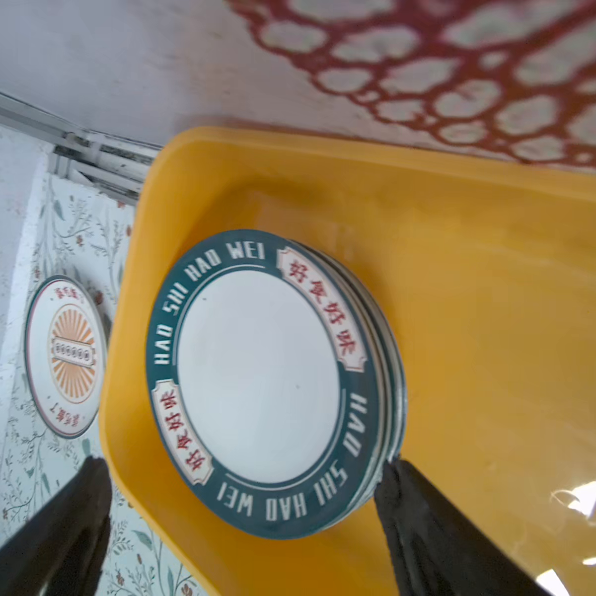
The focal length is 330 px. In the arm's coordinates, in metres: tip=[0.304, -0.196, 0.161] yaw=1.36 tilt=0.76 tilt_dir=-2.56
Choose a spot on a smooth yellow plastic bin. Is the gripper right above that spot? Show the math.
Smooth yellow plastic bin: pixel (550, 284)
Where the gripper would land: (351, 398)
Gap right in the picture ≈ 0.088 m
Gap up in the picture ≈ 0.055 m
Picture right, in the arm's axes = (cos(yaw), sin(yaw)) = (cos(1.36), sin(1.36)) = (0.209, 0.978)
Picture up, in the arm's axes = (-sin(yaw), cos(yaw)) = (-0.978, 0.209)
Move = gap right · picture right + gap up · picture up = 0.088 · (0.209, 0.978) + 0.055 · (-0.978, 0.209) = (-0.035, 0.098) m
New position = tip + move = (0.304, -0.196) + (-0.035, 0.098) = (0.269, -0.098) m
Distance to move = √((-0.035)² + 0.098²) = 0.104 m
Lined up (within 0.02 m)? 0.104 ≥ 0.02, so no
